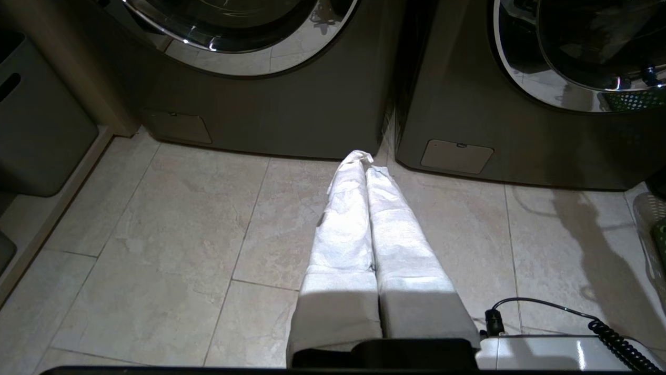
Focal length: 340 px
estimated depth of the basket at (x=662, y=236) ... 84.8 centimeters
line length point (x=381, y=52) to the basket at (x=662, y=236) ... 84.7 centimeters
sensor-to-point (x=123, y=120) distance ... 96.8 centimeters
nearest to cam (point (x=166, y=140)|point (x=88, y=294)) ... point (x=88, y=294)
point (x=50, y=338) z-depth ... 74.4 centimeters
